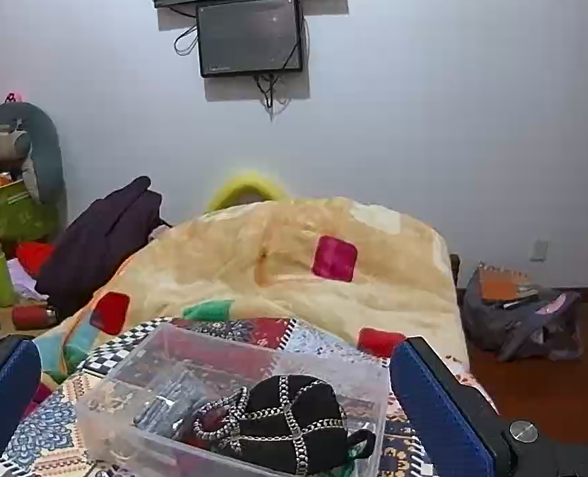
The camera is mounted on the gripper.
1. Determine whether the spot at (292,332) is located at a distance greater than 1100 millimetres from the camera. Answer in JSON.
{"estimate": false}
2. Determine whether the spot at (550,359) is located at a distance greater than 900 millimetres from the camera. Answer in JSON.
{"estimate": true}
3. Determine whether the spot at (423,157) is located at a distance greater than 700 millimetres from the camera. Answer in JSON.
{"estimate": true}
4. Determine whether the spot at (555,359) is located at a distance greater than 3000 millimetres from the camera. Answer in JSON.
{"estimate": false}
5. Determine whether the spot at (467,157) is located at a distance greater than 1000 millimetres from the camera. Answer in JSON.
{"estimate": true}
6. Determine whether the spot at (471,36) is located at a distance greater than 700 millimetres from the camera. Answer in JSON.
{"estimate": true}
